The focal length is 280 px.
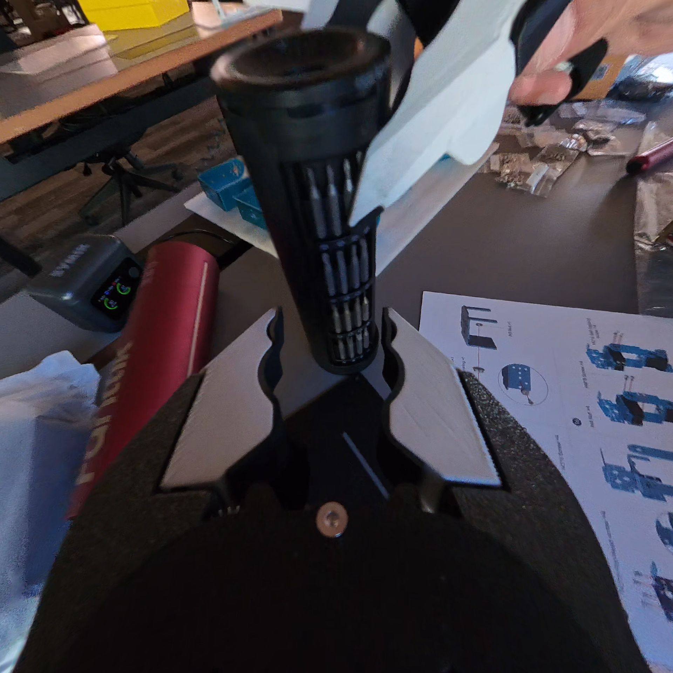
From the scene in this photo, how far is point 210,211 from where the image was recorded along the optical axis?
35.6 centimetres

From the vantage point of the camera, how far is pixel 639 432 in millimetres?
182

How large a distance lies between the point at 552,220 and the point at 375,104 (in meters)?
0.300

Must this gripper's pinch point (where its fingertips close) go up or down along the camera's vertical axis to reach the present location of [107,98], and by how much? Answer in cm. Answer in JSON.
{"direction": "up", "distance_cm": 66.3}

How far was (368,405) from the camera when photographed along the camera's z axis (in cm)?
20.9

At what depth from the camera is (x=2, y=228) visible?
181.2 centimetres

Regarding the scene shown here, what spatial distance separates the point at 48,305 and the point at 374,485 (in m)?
0.294

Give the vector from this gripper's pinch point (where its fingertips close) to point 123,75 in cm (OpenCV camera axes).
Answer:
(-54.3, -65.2, 56.9)

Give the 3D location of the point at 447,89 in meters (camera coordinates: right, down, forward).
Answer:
(0.032, -0.071, 0.081)

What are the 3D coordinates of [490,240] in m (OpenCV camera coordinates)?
(0.156, -0.097, 0.286)

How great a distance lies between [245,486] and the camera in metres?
0.066

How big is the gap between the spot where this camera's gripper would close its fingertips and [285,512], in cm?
11.1

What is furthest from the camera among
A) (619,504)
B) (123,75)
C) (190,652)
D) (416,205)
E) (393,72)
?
(123,75)

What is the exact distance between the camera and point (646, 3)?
0.103m

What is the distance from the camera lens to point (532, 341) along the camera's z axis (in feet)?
0.732

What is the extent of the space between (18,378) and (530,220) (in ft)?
1.536

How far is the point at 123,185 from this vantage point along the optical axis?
1.579 m

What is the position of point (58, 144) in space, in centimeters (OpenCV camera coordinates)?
(-71.1, -49.2, 72.3)

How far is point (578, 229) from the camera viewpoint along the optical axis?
0.925 feet

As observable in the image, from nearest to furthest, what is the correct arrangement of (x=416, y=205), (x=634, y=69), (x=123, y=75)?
(x=416, y=205) < (x=634, y=69) < (x=123, y=75)

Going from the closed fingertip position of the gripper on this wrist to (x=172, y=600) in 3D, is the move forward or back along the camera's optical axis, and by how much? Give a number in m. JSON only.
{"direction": "back", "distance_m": 0.111}

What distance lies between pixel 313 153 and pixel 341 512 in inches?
3.85

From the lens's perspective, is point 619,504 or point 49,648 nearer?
point 49,648

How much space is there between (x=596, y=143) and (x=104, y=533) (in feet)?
1.800

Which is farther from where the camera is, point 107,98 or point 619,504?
point 107,98

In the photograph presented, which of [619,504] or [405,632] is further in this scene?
[619,504]

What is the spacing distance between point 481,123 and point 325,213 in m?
0.069
